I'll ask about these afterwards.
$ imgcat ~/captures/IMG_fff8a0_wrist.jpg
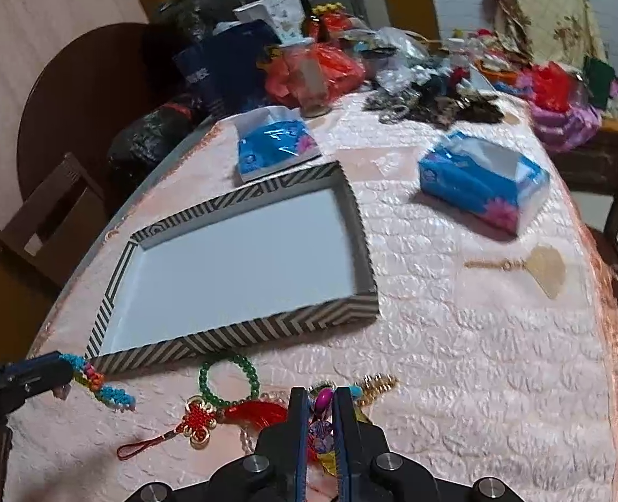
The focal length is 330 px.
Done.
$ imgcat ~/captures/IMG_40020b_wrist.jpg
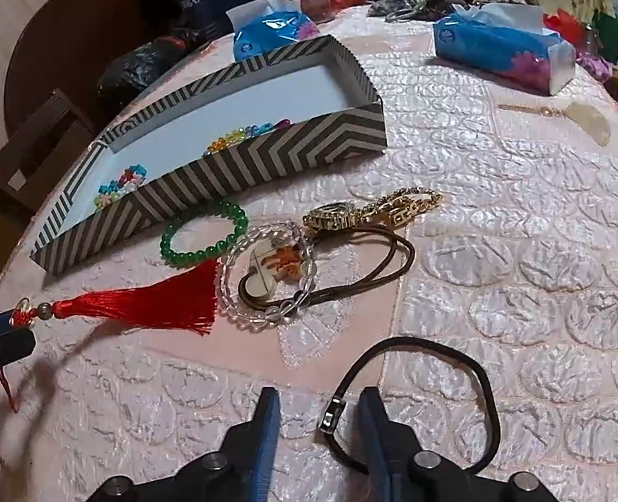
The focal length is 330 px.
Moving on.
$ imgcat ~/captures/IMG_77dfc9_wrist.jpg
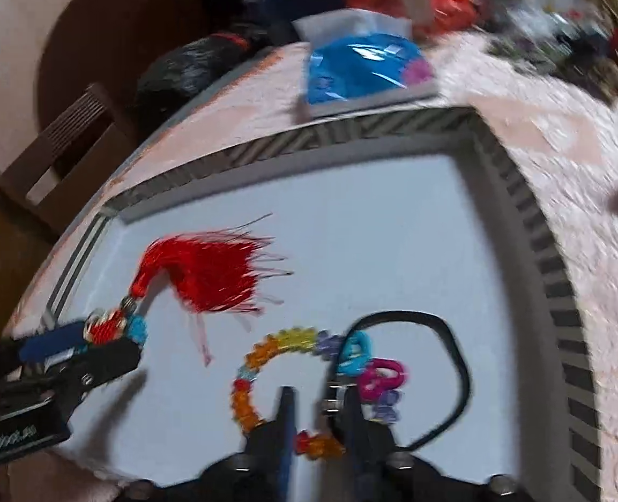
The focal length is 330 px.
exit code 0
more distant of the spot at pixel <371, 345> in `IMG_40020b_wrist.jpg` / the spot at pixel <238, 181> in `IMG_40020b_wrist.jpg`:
spot at pixel <238, 181> in `IMG_40020b_wrist.jpg`
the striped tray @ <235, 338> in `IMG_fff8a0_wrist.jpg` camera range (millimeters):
283
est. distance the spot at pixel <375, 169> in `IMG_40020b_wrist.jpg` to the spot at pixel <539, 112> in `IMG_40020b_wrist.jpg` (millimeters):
161
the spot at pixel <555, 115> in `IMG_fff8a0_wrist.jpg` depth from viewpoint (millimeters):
1158
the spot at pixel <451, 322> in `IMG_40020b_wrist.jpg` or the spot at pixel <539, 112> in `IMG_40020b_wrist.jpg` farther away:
spot at pixel <539, 112> in `IMG_40020b_wrist.jpg`
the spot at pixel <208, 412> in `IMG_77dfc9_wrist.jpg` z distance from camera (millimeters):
142
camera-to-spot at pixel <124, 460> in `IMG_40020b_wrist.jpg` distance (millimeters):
126
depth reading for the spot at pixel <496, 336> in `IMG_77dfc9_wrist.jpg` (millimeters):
124
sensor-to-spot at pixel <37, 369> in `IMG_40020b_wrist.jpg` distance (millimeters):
192
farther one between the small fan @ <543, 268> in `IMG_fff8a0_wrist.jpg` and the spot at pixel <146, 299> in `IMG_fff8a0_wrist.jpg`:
spot at pixel <146, 299> in `IMG_fff8a0_wrist.jpg`
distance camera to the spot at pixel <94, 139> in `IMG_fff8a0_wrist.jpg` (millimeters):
1026
